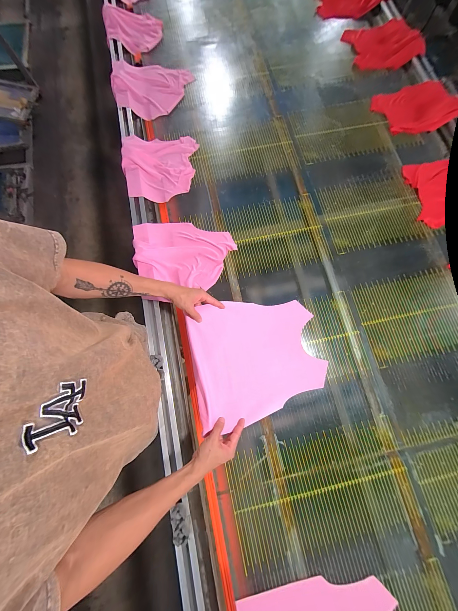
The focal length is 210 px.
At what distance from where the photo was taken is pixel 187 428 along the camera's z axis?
0.636 metres

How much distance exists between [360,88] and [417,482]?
1574mm

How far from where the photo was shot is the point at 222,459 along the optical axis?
508mm

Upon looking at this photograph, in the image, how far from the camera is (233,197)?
2.716 feet

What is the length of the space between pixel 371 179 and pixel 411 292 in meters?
0.478

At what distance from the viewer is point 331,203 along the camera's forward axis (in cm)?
83.1

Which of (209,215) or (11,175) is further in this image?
(11,175)

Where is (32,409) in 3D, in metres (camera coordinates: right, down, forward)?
(-0.193, 0.102, 0.210)

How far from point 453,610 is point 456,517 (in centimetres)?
19.8

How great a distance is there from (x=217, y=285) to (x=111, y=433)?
0.522 m

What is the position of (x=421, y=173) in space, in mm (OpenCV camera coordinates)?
(779, -533, 864)

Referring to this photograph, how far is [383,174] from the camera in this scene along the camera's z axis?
2.821 feet

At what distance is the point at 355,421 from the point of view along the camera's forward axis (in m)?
0.638

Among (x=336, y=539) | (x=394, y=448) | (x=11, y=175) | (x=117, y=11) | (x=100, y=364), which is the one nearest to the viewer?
(x=100, y=364)

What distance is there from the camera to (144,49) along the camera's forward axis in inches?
43.66

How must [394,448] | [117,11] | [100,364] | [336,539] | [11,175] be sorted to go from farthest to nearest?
[11,175] > [117,11] > [394,448] > [336,539] > [100,364]

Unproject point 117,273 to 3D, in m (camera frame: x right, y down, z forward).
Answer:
(-0.254, -0.073, 0.486)

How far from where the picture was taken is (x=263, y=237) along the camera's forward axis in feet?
2.575

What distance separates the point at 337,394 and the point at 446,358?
0.372 metres

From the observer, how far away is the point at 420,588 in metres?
0.543

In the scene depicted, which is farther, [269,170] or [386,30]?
[386,30]

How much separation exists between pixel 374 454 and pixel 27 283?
2.868ft

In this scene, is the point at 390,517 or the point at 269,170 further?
the point at 269,170
